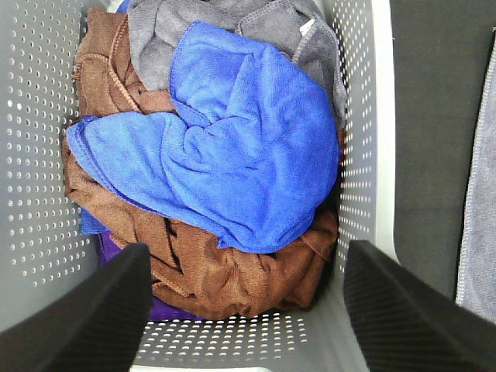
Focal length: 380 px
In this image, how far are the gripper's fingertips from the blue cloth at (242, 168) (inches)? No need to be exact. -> Approximately 9 inches.
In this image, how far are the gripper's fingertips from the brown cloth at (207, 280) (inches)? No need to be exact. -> Approximately 9 inches.
